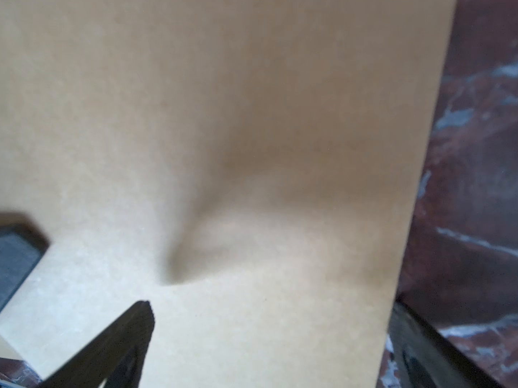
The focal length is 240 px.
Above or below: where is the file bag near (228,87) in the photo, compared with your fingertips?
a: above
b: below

a

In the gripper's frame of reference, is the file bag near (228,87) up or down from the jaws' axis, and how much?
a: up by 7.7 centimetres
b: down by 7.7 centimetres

a

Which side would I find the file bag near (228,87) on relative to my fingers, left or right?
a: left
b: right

a

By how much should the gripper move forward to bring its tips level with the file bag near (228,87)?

1.1 centimetres

